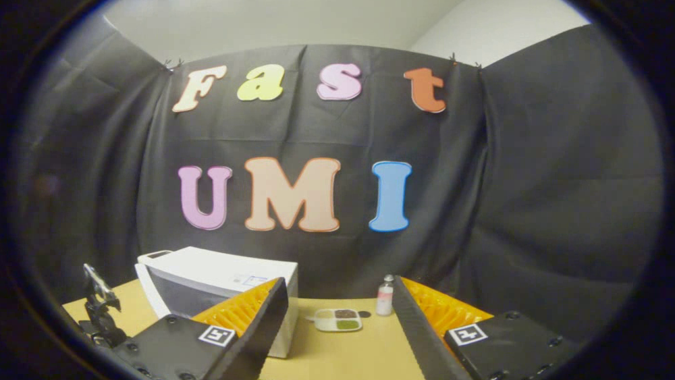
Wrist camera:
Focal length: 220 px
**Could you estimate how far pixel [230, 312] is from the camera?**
~0.090 m

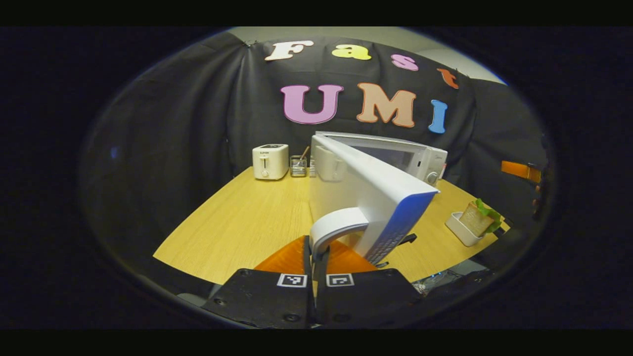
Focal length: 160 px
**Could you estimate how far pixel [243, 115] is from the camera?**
~0.723 m

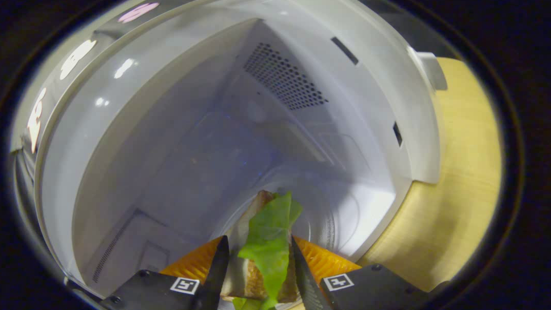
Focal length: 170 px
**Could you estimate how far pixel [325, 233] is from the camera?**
~0.154 m

